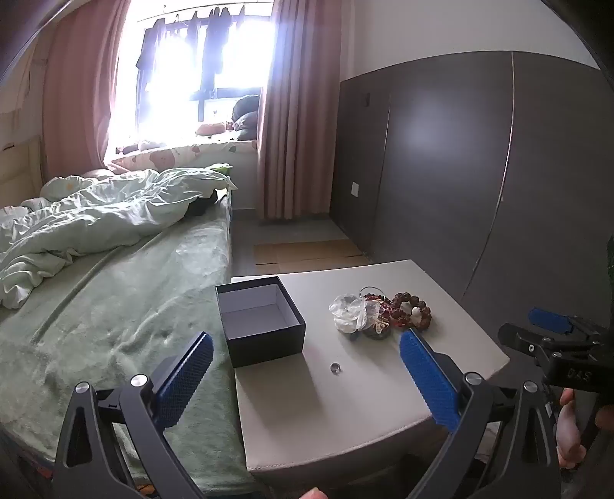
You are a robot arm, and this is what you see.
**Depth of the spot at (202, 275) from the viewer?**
Approximately 47.3 cm

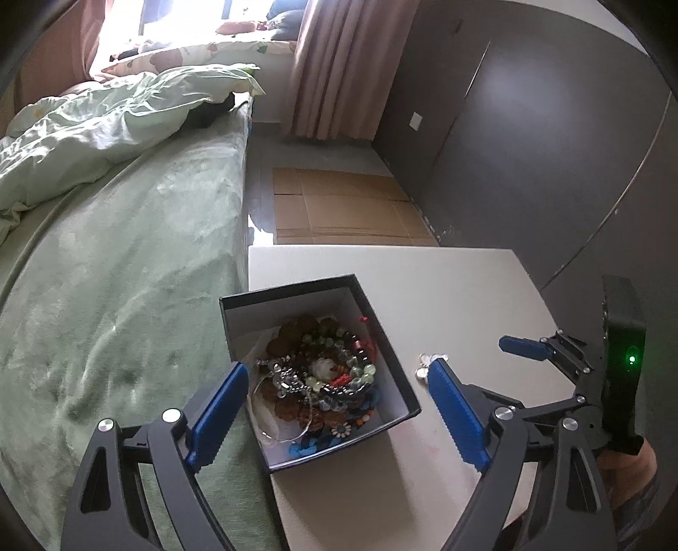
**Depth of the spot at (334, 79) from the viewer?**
Approximately 107.1 cm

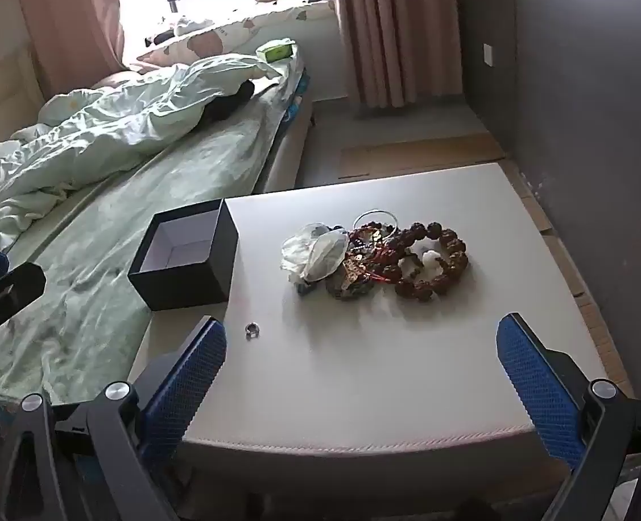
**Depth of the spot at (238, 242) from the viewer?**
Approximately 44.4 cm

